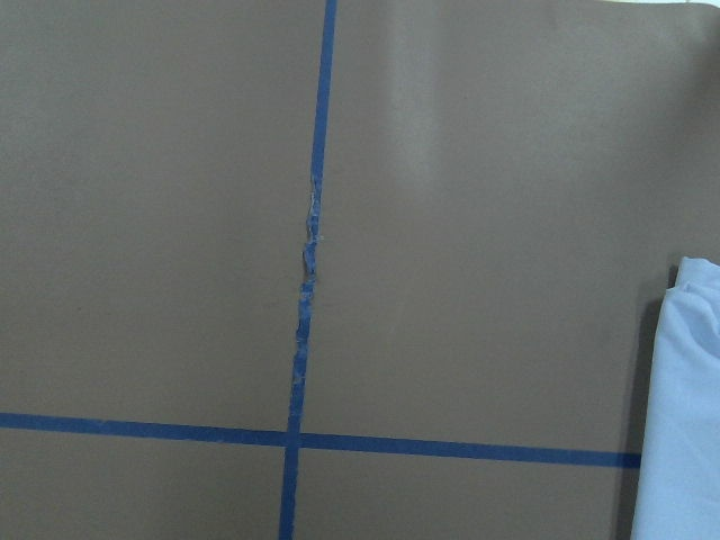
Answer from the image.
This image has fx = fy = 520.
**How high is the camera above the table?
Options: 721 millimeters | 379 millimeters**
379 millimeters

